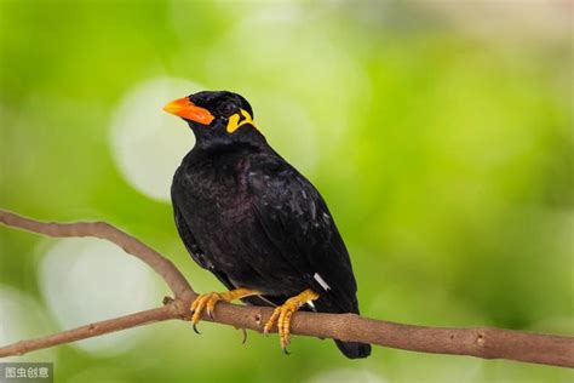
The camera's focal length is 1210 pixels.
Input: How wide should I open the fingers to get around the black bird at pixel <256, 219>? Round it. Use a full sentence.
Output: A gripper closing on the black bird at pixel <256, 219> needs an opening of about 10 cm.
